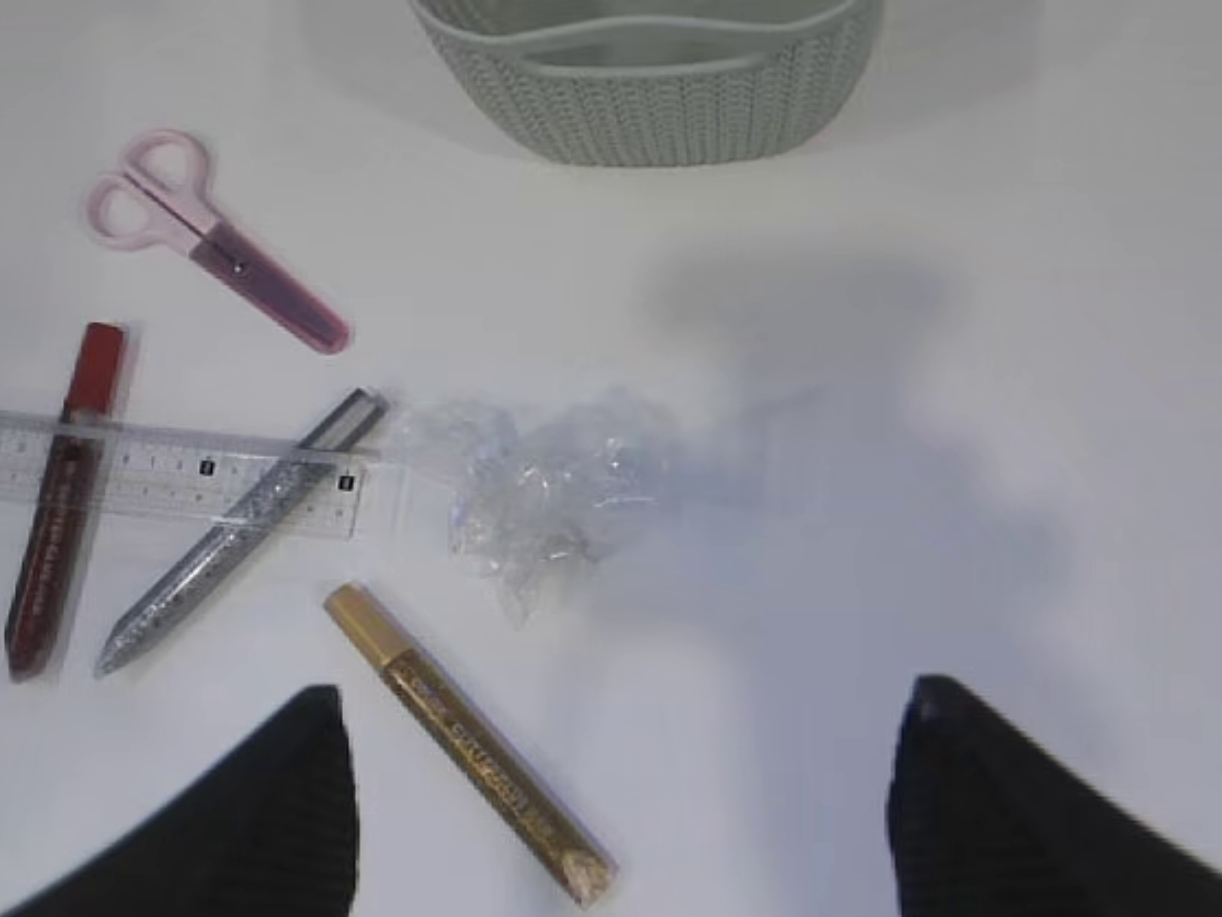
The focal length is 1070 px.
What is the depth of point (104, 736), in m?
0.368
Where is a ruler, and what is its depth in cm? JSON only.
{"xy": [167, 472], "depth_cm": 37.4}
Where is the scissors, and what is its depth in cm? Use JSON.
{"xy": [187, 224], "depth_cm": 41.0}
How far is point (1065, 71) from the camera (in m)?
0.388
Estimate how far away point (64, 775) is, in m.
0.366
